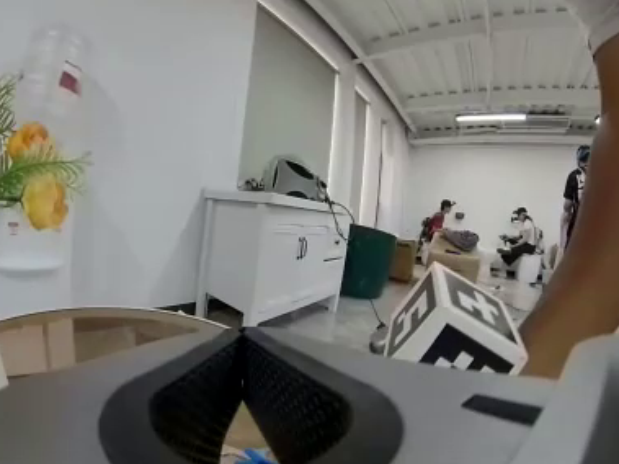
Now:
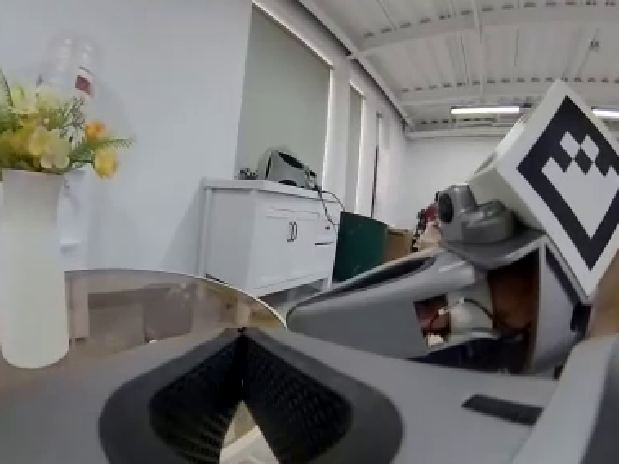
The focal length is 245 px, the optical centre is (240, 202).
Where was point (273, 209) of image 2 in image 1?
[281, 225]
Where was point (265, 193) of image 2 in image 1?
[273, 207]
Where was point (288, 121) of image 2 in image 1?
[293, 127]
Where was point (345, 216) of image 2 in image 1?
[353, 229]
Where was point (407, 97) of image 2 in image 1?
[412, 103]
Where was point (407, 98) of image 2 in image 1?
[412, 105]
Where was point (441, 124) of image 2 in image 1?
[445, 132]
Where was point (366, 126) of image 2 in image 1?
[371, 133]
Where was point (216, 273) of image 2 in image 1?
[218, 294]
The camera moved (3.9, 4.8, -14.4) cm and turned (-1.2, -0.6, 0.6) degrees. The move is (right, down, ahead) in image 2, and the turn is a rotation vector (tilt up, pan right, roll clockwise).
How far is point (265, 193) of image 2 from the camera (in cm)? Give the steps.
In image 1: (273, 207)
Lens distortion: small
Without the rotation = (273, 207) rotated by (1.2, 0.6, -0.6) degrees = (276, 202)
Disparity in x = 276 - 265 = 11 px
Pixels from centre = 276 - 240 = 36 px
Depth = (focal length * move right - pixels from centre * move ahead) / disparity = (245 * 3.9 - 36 * (-14.4)) / 11 = (955.5 - (-518.4)) / 11 = 1473.9 / 11 = 134.0 cm
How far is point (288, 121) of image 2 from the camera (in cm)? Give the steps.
In image 1: (293, 127)
Lens distortion: small
Without the rotation = (293, 127) rotated by (1.2, 0.6, -0.6) degrees = (295, 121)
Disparity in x = 295 - 288 = 7 px, too small to triangulate
Depth by eye ~ 235.8 cm
